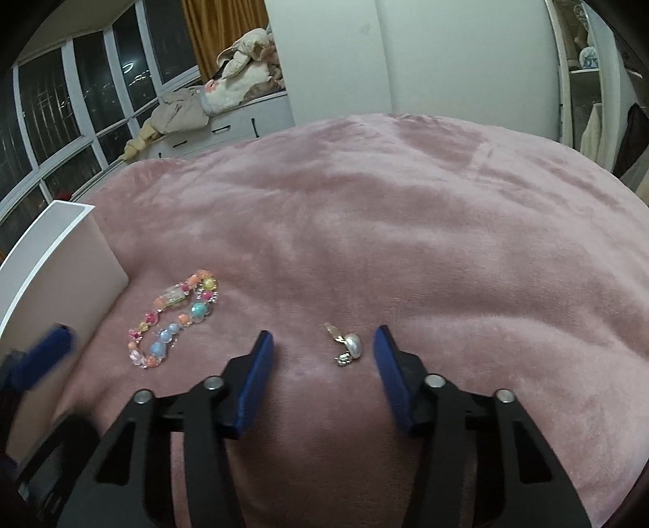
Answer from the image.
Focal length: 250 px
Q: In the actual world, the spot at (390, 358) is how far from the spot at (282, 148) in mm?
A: 304 millimeters
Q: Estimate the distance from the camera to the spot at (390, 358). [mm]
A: 91 millimeters
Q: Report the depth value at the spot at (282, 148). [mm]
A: 306 millimeters
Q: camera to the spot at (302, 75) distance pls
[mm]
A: 705 millimeters
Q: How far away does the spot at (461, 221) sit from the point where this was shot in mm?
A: 134 millimeters
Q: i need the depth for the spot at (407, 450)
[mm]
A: 73 millimeters
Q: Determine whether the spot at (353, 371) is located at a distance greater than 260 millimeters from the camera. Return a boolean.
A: false
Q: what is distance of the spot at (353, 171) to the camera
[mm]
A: 191 millimeters
